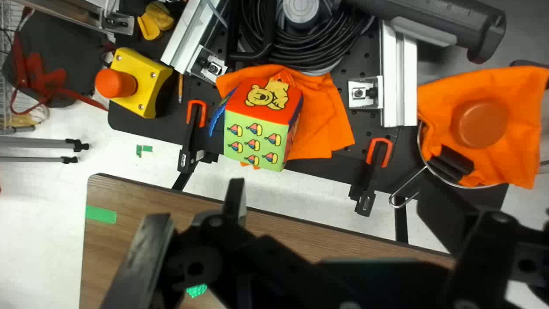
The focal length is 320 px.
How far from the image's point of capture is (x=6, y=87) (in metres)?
1.265

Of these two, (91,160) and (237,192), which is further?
(91,160)

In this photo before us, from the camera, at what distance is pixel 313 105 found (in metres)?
0.496

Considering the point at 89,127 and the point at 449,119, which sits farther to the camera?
the point at 89,127

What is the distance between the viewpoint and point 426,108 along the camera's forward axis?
45.4 centimetres

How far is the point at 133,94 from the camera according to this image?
520mm

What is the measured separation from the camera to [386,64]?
0.434 metres

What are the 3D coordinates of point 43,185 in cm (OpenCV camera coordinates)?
(-98.1, 13.0, 137.0)

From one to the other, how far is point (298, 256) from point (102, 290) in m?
0.622

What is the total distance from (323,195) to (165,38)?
78.8cm

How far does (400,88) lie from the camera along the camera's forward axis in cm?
43.5

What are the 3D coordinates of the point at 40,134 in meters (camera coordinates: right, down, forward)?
(-0.964, -0.084, 1.330)

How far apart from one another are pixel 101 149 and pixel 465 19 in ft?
4.312

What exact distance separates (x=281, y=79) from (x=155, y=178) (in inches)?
37.28

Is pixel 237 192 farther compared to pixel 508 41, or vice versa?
pixel 508 41

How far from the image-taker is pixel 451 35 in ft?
1.234

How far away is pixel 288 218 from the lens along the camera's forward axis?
1.647ft

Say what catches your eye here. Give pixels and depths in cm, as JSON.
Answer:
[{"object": "black board", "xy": [167, 123], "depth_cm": 58.2}, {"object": "fabric cube", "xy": [260, 123], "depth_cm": 42.6}]
